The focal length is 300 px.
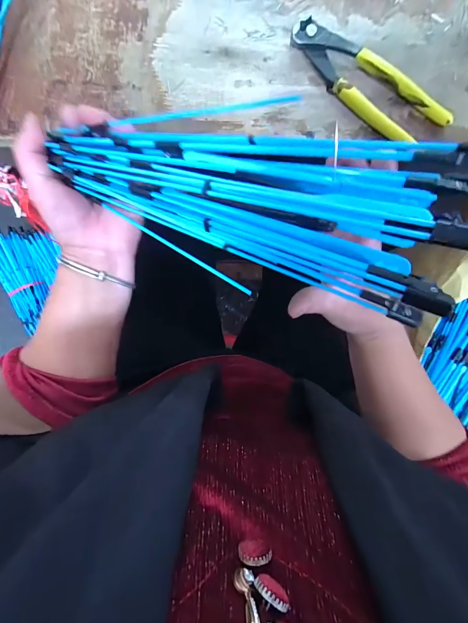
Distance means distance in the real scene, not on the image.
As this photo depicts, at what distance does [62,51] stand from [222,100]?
0.154m

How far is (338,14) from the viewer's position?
292 millimetres

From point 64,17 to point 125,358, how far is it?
0.373 m

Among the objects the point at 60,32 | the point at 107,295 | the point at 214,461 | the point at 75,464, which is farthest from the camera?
the point at 60,32

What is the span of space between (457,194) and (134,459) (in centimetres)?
21.7

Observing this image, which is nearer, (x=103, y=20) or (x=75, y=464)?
(x=75, y=464)

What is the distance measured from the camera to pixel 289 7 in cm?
28.9

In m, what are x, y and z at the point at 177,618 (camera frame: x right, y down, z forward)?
(-0.021, 0.114, 0.111)

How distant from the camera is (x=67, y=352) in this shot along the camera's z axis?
0.772 feet

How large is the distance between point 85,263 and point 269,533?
0.212 meters

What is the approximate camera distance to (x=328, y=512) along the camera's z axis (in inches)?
6.14

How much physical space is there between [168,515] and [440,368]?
0.461m

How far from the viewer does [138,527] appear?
124 mm

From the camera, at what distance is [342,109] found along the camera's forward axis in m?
0.287

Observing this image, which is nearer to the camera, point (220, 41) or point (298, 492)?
point (298, 492)

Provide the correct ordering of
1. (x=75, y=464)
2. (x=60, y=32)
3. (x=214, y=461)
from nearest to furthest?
(x=75, y=464), (x=214, y=461), (x=60, y=32)

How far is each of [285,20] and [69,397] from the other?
15.56 inches

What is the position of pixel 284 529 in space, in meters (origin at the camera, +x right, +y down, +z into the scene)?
(0.024, 0.102, 0.141)

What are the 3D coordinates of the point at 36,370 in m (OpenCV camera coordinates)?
(-0.154, 0.046, 0.234)

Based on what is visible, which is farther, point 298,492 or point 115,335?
point 115,335

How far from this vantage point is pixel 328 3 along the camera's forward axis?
291mm

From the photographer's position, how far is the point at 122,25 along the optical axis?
28.3cm

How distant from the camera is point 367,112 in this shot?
27.6 centimetres
